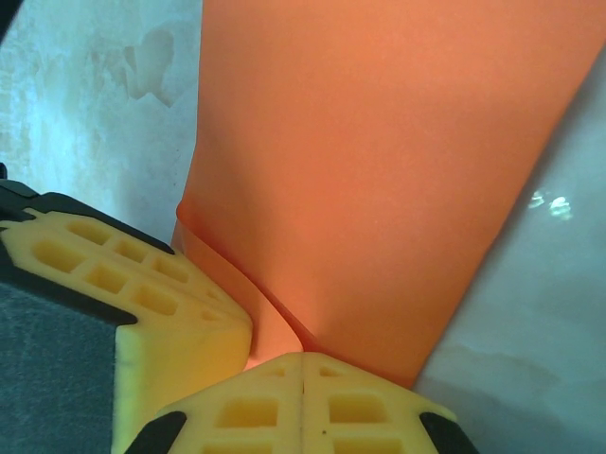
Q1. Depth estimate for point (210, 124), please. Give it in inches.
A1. 4.6 inches

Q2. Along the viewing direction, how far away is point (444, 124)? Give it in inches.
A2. 2.8 inches

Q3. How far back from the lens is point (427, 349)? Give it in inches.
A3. 3.0 inches

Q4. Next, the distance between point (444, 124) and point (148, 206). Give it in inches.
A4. 4.6 inches

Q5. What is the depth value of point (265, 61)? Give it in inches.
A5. 3.9 inches

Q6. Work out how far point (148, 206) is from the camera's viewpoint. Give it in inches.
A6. 5.8 inches

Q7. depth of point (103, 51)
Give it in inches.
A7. 6.6 inches

